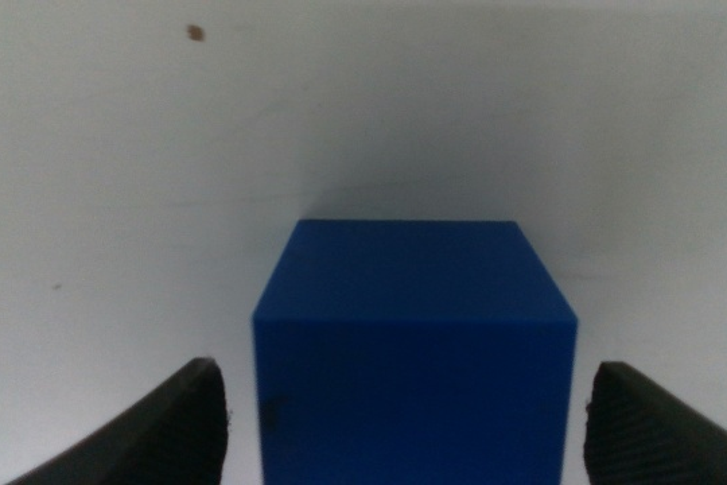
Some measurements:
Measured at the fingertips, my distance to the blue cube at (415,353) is 1.8 cm.
